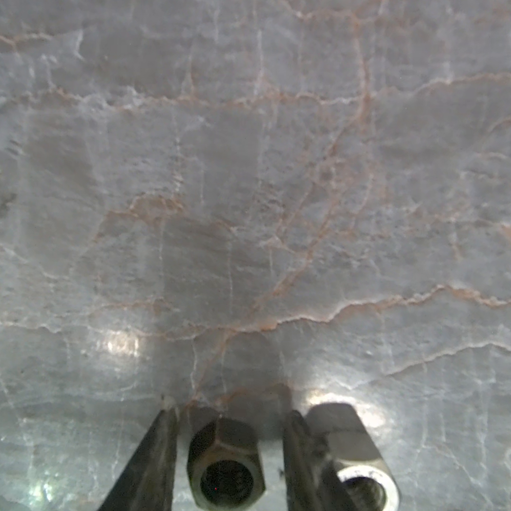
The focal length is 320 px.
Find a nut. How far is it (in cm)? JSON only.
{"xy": [223, 454], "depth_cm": 8.3}
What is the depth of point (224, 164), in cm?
8.1
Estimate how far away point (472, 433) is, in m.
0.095
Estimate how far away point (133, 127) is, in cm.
7.9
